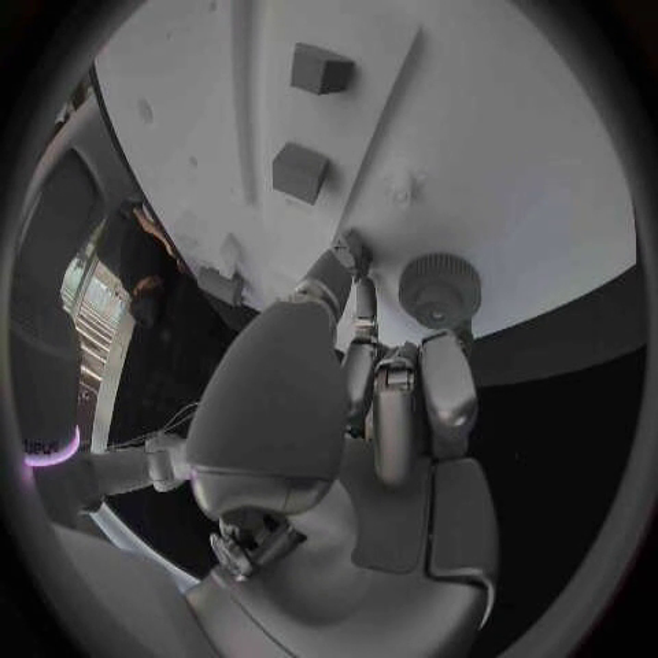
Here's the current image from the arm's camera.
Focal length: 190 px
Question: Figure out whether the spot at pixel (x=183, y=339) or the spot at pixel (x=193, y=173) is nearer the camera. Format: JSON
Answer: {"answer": "spot at pixel (x=193, y=173)"}

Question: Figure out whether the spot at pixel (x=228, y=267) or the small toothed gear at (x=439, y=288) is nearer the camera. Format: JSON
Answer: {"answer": "small toothed gear at (x=439, y=288)"}

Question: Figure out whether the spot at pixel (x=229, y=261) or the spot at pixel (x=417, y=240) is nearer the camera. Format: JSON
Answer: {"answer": "spot at pixel (x=417, y=240)"}

